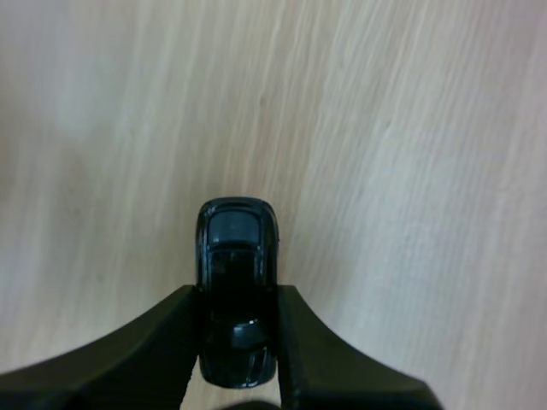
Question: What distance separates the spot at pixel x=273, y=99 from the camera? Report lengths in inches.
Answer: 5.3 inches

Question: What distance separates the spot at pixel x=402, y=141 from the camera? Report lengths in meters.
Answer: 0.137 meters

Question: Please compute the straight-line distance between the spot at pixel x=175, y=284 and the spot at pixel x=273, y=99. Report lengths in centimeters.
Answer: 8.7 centimeters

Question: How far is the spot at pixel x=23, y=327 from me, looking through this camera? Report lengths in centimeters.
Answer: 13.7 centimeters

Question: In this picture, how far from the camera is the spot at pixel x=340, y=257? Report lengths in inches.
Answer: 5.5 inches

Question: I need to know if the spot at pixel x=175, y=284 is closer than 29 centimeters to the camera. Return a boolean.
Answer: True

